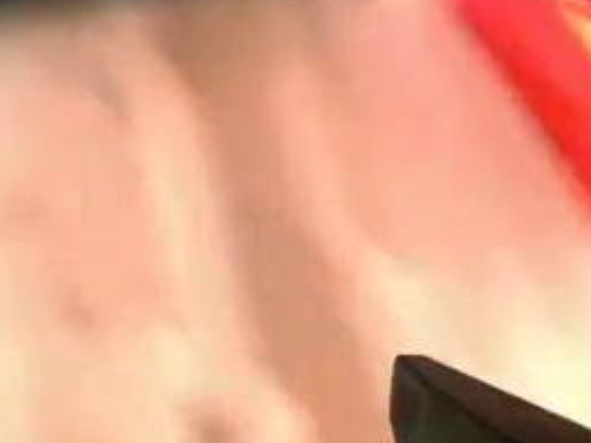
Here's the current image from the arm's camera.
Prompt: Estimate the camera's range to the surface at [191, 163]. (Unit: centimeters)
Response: Somewhere near 34.6 centimeters.

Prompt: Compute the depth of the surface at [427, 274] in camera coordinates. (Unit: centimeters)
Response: Close to 32.8 centimeters.

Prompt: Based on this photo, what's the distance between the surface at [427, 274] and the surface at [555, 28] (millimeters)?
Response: That's roughly 117 millimeters.

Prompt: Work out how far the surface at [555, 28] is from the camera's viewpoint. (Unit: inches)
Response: Estimated at 13.5 inches.

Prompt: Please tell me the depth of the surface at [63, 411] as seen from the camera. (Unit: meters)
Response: 0.287 meters, roughly.

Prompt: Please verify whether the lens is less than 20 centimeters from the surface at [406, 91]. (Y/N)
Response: N

